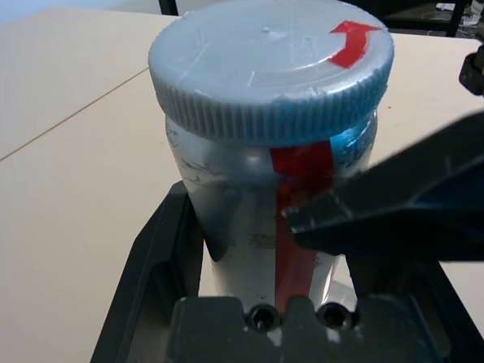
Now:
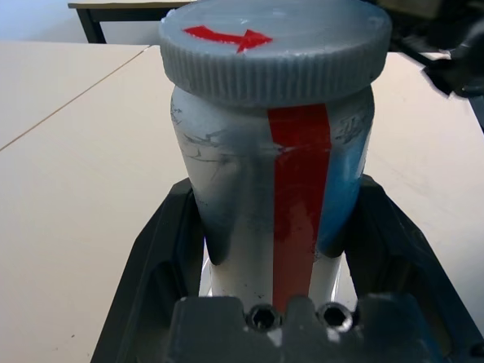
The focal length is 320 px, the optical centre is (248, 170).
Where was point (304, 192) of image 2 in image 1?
moved
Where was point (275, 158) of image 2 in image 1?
moved
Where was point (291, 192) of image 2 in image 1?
moved
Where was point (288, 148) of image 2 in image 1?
moved
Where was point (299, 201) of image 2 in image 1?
moved
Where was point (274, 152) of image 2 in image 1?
moved
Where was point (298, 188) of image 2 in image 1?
moved
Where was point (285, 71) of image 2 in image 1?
moved
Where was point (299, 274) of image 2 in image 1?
on the gripper
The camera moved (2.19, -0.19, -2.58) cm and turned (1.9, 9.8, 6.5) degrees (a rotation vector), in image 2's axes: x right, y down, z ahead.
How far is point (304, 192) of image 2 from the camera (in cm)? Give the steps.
Same point in image 1: it moved, so can't triangulate
Depth: about 7.7 cm
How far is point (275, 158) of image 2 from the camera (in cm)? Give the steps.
Same point in image 1: it moved, so can't triangulate
Depth: about 7.1 cm
